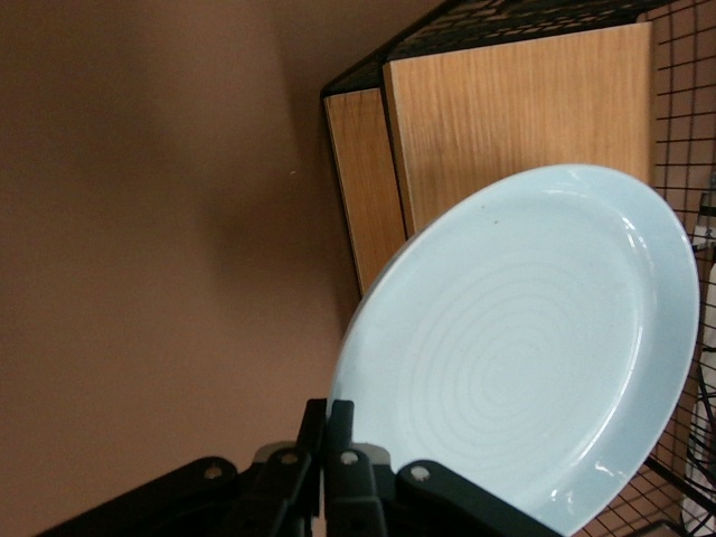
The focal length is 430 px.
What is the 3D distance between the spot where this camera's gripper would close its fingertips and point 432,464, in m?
0.06

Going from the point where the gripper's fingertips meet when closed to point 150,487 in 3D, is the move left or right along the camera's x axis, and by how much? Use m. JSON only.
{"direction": "left", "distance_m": 0.041}

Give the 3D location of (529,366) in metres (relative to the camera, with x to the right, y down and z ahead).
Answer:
(0.078, 0.044, 0.198)

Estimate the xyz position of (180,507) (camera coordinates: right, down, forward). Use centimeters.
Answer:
(-4.1, 5.4, 9.8)

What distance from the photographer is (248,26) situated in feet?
1.05

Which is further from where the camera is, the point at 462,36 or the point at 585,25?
the point at 585,25

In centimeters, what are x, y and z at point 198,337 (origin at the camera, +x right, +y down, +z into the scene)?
(-13.6, 5.6, 36.3)

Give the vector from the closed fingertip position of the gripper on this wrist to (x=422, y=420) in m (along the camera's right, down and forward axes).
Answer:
(0.037, 0.004, 0.021)

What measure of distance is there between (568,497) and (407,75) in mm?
225

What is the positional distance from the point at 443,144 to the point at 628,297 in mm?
113

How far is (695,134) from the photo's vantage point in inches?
18.25

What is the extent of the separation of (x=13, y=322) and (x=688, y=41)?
65.7 centimetres

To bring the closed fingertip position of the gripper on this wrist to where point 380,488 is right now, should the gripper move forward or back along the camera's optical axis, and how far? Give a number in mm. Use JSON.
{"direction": "back", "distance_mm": 52}

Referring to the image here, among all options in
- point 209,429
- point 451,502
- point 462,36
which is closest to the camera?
point 451,502

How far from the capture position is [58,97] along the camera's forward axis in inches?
11.71

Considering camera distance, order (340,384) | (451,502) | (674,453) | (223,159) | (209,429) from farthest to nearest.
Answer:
(674,453) > (209,429) > (223,159) > (340,384) > (451,502)

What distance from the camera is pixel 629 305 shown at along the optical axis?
207 mm

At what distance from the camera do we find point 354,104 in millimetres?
327

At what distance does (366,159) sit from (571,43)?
16.7cm

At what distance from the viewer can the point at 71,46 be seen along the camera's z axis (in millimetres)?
293

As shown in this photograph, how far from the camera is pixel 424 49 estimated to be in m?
0.19

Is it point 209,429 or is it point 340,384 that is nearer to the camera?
point 340,384

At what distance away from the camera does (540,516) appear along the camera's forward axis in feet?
0.73

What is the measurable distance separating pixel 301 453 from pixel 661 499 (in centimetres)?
69.3

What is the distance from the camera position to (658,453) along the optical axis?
0.57 meters

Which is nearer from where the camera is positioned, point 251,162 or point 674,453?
point 251,162

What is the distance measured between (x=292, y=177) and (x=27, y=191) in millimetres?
189
